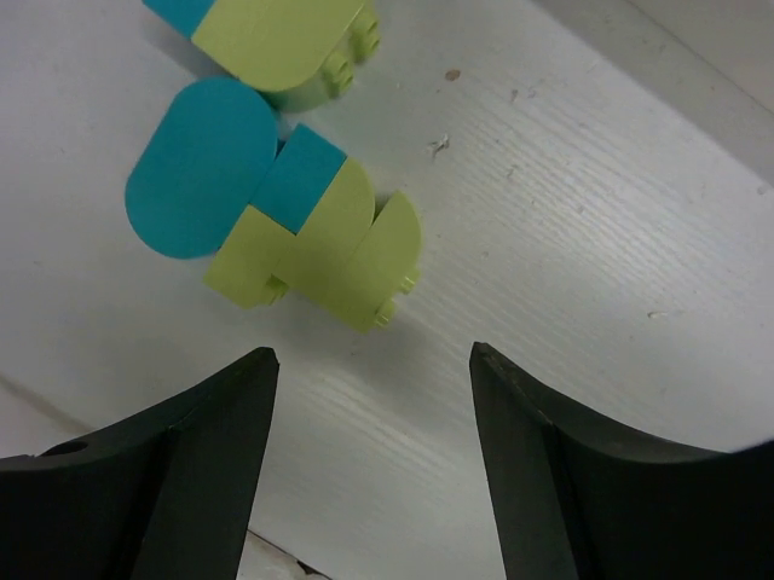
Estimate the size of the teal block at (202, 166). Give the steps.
True size ≈ 6.2 cm
Endpoints: (154, 249), (248, 89)
Apparent size = sqrt((248 - 154)^2 + (249 - 89)^2) = 186 px
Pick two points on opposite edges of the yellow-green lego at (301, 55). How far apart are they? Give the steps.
True size ≈ 5.7 cm
Endpoints: (211, 55), (370, 55)
Apparent size = 370 - 211 = 159 px
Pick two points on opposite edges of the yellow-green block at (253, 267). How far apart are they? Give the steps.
True size ≈ 3.1 cm
Endpoints: (232, 301), (281, 226)
Apparent size = sqrt((281 - 232)^2 + (301 - 226)^2) = 90 px
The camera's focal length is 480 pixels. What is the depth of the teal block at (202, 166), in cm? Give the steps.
Depth = focal length * true size / apparent size = 480 * 6.2 / 186 = 16.0 cm
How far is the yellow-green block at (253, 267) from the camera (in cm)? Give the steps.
Depth = focal length * true size / apparent size = 480 * 3.1 / 90 = 16.5 cm
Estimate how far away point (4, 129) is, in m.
0.185
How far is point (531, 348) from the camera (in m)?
0.197
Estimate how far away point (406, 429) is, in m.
0.203
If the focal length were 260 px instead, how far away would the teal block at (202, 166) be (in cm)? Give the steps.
Depth = focal length * true size / apparent size = 260 * 6.2 / 186 = 8.7 cm
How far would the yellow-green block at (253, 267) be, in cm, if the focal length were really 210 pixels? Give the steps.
Depth = focal length * true size / apparent size = 210 * 3.1 / 90 = 7.2 cm
